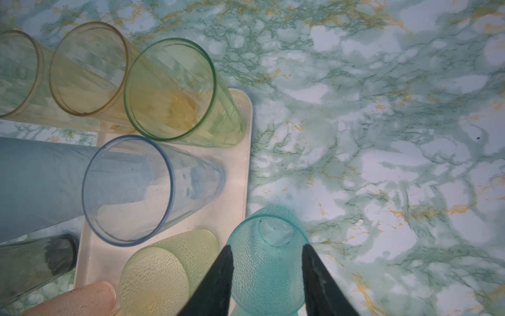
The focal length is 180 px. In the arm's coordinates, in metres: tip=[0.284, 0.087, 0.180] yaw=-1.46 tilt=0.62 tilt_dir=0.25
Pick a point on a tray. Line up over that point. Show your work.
Tray: pixel (102, 259)
Going straight down, the gripper lands at: (274, 208)
Gap right in the picture ≈ -0.283 m
Gap up in the picture ≈ -0.083 m
Picture right, in the arm's axes = (cos(yaw), sin(yaw)) = (cos(-1.46), sin(-1.46)) = (0.111, -0.994)
Picture up, in the arm's axes = (-sin(yaw), cos(yaw)) = (0.994, 0.111)
Move = gap right × picture right + gap up × picture up = -0.283 × (0.111, -0.994) + (-0.083) × (0.994, 0.111) = (-0.114, 0.272) m
Target = tip + move = (0.284, 0.087) + (-0.114, 0.272) = (0.170, 0.359) m
Distance to move = √((-0.114)² + 0.272²) = 0.295 m
Lined up before the move (within 0.02 m)? 0.295 ≥ 0.02, so no
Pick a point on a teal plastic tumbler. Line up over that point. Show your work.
Teal plastic tumbler: pixel (267, 240)
Going straight down, the gripper lands at: (274, 208)
Gap right in the picture ≈ -0.011 m
Gap up in the picture ≈ -0.043 m
Picture right, in the arm's axes = (cos(yaw), sin(yaw)) = (cos(-1.46), sin(-1.46)) = (0.111, -0.994)
Picture up, in the arm's axes = (-sin(yaw), cos(yaw)) = (0.994, 0.111)
Move = gap right × picture right + gap up × picture up = -0.011 × (0.111, -0.994) + (-0.043) × (0.994, 0.111) = (-0.044, 0.006) m
Target = tip + move = (0.284, 0.087) + (-0.044, 0.006) = (0.240, 0.093) m
Distance to move = √((-0.044)² + 0.006²) = 0.044 m
Lined up before the move (within 0.02 m)? 0.044 ≥ 0.02, so no
